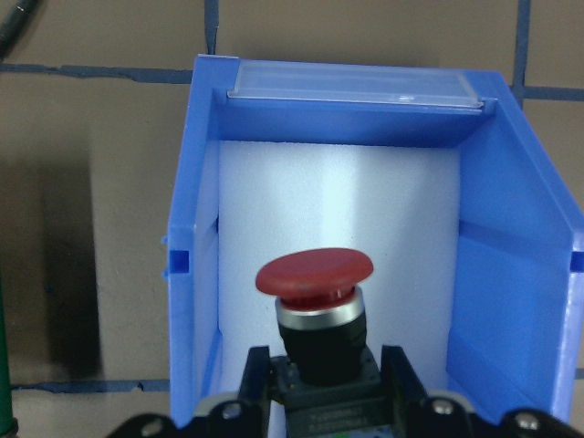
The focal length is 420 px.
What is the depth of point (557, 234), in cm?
21.6
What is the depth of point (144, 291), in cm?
32.7
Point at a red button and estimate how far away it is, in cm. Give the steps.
Position in the image: (313, 278)
Edge pixels: (256, 285), (371, 273)
Size in the image = sqrt((371 - 256)**2 + (285 - 273)**2) = 116 px
Real size ~ 4.1 cm
Depth = focal length * real size / size in the image = 420 * 4.1 / 116 = 14.8 cm
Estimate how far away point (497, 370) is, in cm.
26.4
